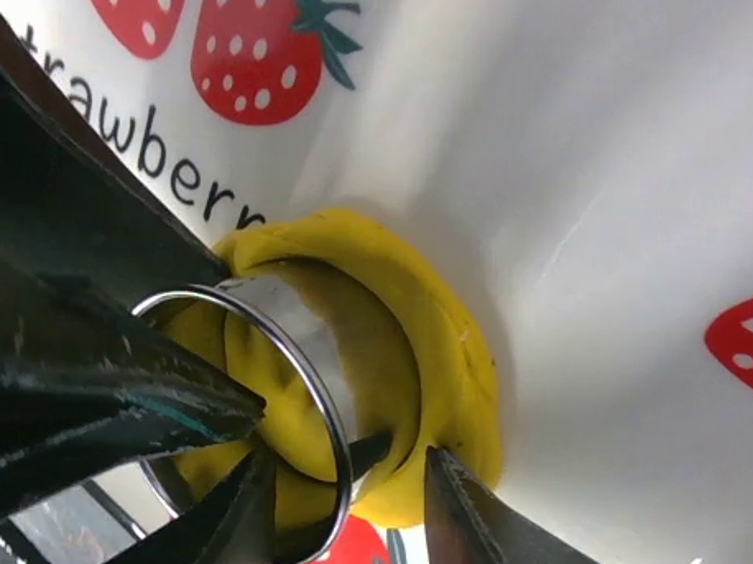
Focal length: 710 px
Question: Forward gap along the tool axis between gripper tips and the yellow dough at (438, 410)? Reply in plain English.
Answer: Measured along the approach axis, the fingertips are short of the yellow dough at (438, 410) by 0.8 centimeters.

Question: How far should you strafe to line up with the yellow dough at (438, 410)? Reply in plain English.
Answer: The lateral move that lines the hand up with the yellow dough at (438, 410) is 1.8 centimeters right.

